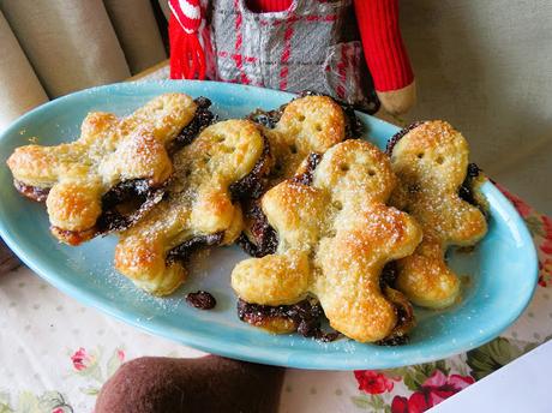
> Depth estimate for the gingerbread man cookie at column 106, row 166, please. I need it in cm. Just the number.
42.1
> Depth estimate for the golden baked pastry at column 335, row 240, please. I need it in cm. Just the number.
39.0
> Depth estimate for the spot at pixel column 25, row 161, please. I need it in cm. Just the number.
42.9
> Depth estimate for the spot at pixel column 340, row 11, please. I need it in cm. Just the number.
46.7
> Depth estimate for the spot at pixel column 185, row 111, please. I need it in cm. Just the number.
45.0
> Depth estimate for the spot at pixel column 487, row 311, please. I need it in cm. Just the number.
39.3
